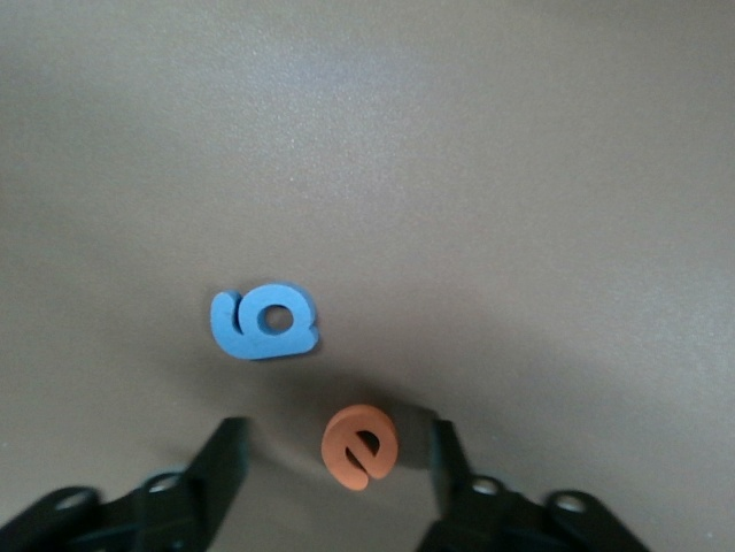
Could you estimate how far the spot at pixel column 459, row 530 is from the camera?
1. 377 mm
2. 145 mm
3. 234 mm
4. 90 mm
4
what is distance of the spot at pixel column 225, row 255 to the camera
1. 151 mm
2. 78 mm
1
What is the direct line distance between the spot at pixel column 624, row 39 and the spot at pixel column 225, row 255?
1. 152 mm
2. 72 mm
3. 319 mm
1
